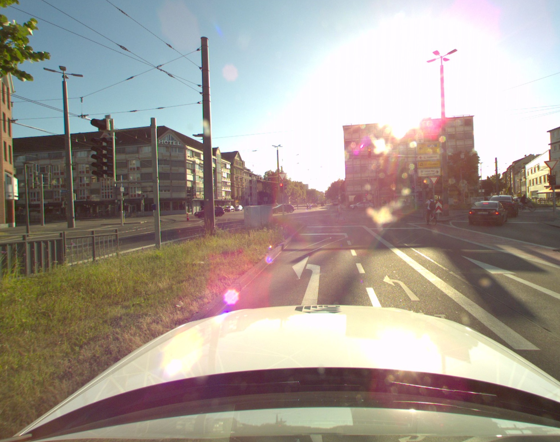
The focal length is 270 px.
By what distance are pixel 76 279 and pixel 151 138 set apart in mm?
5612

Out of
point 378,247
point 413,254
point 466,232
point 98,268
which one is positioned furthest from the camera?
point 466,232

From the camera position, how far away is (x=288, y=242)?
1051 cm

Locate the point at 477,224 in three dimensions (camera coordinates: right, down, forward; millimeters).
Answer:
(11873, 251, 15148)

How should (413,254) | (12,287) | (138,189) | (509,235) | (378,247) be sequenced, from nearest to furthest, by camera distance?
(12,287) → (413,254) → (378,247) → (509,235) → (138,189)

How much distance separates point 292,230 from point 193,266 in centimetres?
773

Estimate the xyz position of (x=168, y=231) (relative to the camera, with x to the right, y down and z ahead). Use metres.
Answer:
(-6.97, 0.60, 18.69)

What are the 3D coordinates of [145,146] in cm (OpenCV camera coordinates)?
(-2959, -1667, 6512)

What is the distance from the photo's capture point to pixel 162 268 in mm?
6844

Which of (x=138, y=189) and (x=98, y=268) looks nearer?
(x=98, y=268)

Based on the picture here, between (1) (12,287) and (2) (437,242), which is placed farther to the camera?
(2) (437,242)

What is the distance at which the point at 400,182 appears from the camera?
60.4m

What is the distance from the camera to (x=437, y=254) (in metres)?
7.43

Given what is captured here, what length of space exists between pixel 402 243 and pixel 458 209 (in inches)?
1045

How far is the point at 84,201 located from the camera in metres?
69.1

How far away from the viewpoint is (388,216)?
24.8m

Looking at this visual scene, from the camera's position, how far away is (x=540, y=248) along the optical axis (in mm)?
7665

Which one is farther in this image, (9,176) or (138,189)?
(138,189)

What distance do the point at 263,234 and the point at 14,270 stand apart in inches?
233

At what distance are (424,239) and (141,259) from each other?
31.4ft

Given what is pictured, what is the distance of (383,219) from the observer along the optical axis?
71.7 feet

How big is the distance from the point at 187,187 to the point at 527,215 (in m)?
68.3

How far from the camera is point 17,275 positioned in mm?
4738
